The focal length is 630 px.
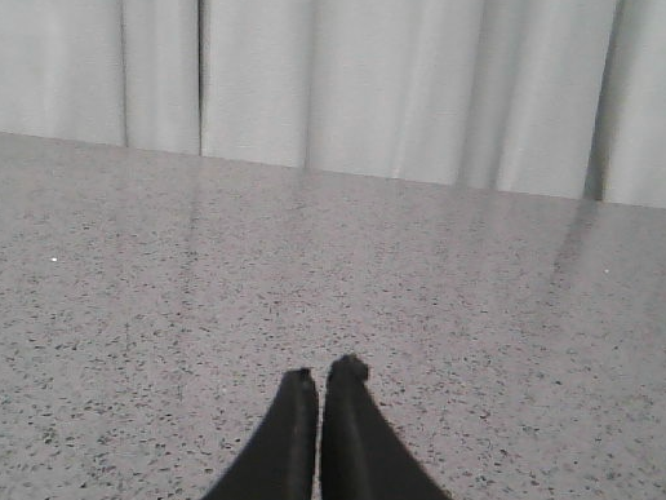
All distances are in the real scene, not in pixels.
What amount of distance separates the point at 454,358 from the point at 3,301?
23.7cm

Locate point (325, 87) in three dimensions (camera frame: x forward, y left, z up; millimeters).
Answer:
(630, 7, 162)

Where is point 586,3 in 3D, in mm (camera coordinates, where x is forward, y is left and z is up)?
(585, -232, 225)

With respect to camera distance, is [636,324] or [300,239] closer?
[636,324]

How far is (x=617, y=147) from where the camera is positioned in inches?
25.80

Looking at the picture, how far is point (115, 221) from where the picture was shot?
45.1 cm

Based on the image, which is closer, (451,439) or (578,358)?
(451,439)

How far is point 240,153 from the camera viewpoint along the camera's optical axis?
0.618 meters

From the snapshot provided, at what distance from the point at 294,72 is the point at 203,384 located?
1.258 feet

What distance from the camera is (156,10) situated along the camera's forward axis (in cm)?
55.9

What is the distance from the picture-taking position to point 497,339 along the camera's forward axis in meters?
0.366

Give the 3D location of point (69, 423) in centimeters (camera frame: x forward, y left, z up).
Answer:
(25.3, 10.4, -6.8)

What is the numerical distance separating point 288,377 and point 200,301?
0.258 meters

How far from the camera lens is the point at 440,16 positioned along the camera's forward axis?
0.568 m

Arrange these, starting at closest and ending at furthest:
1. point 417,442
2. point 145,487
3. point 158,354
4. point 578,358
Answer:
point 145,487, point 417,442, point 158,354, point 578,358

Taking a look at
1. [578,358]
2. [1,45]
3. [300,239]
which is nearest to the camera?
[578,358]

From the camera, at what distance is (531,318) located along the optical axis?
39.6 cm

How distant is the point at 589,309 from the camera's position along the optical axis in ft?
1.374

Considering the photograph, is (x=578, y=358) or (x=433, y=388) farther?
(x=578, y=358)

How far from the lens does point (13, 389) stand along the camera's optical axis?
0.879ft

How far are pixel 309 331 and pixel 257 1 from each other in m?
0.344

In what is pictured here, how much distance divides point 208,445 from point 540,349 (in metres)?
0.199

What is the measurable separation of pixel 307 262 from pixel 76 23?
12.68 inches
